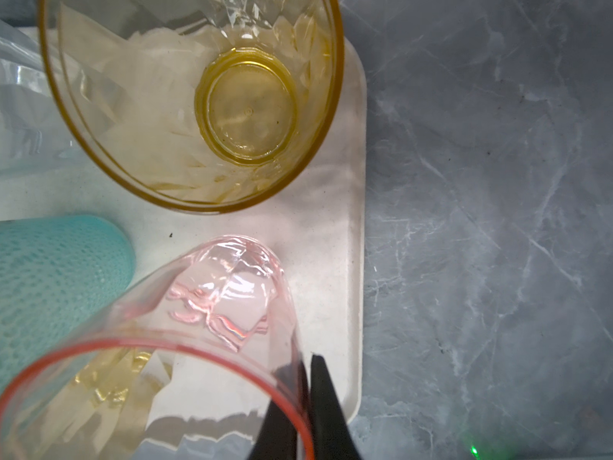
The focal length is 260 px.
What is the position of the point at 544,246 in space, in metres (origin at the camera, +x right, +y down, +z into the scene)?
(0.175, 0.011, 0.193)

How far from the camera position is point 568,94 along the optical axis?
0.17m

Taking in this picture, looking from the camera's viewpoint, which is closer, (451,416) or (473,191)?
(473,191)

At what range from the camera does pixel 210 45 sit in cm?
14.6

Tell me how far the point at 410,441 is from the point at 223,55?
313 millimetres

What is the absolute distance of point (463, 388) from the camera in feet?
0.72

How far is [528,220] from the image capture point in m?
0.19

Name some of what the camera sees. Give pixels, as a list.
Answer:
- amber glass [191, 104]
- teal glass [17, 286]

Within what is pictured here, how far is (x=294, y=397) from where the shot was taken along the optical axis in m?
0.07

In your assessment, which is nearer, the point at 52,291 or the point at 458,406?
the point at 52,291

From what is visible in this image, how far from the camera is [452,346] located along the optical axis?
21.0 centimetres

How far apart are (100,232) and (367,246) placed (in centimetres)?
17.1

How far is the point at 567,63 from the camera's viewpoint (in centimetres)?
16.3

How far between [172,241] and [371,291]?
0.14 m

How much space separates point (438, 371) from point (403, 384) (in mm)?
29

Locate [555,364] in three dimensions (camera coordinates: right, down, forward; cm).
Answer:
(20.5, 10.4, 22.0)

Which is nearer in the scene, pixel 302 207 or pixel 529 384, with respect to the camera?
pixel 302 207

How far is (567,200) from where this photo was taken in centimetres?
18.5
